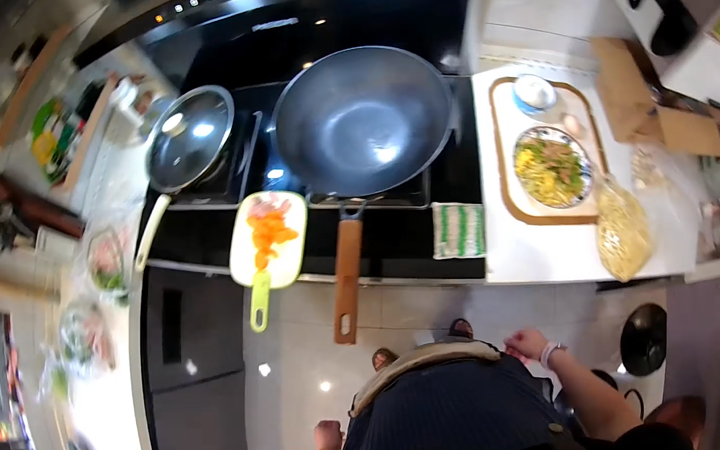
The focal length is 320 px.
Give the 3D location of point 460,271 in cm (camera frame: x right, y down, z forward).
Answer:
(25.4, 11.8, 77.2)

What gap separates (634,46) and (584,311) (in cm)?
114.6

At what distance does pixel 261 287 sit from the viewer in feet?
2.069

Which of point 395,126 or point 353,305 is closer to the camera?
point 353,305

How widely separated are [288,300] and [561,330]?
1266 mm

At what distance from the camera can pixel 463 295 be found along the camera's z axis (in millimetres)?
1267

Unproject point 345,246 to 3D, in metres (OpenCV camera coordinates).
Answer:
(-0.022, 0.031, 0.457)

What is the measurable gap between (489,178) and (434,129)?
166 millimetres

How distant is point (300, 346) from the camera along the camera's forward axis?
4.608 ft

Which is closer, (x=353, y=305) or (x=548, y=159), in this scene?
(x=353, y=305)

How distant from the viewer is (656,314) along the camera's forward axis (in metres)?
1.001

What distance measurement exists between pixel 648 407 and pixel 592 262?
92.6cm

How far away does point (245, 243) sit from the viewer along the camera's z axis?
2.146 ft

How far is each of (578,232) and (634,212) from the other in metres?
0.154

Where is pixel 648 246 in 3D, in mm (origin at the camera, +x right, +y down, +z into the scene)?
(626, 50, 483)

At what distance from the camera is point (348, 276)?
446 millimetres

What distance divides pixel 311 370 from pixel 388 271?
0.919m

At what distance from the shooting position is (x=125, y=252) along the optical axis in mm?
725

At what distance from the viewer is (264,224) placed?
2.143ft

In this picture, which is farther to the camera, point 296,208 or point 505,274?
point 296,208

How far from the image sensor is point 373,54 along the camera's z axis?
0.543 m
